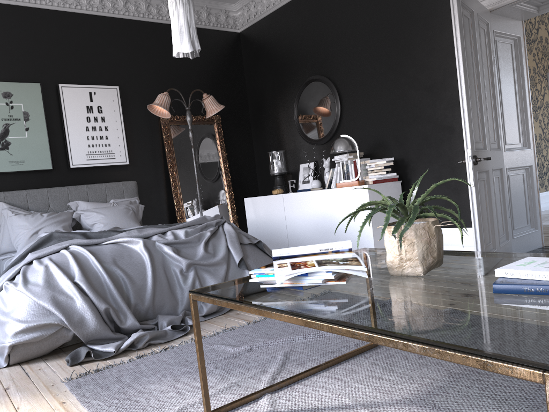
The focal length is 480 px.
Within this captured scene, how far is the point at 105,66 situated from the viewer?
634 centimetres

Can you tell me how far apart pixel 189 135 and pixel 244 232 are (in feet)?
7.85

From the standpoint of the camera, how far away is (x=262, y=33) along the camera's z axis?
7164mm

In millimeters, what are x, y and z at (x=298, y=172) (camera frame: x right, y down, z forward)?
(347, -626, 6916)

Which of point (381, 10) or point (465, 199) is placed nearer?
point (465, 199)

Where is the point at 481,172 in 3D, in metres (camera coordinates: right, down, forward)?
(1.70, -0.35, 3.91)

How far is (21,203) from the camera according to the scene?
5.54 metres

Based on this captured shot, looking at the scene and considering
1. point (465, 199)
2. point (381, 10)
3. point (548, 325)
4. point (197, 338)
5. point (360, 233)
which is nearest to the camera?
point (548, 325)

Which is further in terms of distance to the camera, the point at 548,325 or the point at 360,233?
the point at 360,233

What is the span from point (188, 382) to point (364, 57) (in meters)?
4.50

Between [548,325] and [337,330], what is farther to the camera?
[337,330]

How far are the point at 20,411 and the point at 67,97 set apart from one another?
15.0 ft

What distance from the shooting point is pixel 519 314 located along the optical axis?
3.84 feet

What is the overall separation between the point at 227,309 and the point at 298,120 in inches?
141

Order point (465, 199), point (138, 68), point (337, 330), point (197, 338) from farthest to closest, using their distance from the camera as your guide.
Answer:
point (138, 68)
point (465, 199)
point (197, 338)
point (337, 330)

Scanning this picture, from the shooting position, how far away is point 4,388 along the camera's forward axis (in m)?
2.75

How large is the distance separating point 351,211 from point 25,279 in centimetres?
327

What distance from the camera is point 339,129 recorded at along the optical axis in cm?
616

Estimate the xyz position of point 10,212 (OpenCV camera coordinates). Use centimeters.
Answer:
(-292, -4, 525)

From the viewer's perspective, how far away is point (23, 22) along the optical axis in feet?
18.9

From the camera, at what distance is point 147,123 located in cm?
666

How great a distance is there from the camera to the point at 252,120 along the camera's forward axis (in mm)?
7654

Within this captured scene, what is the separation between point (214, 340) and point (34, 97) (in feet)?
14.0
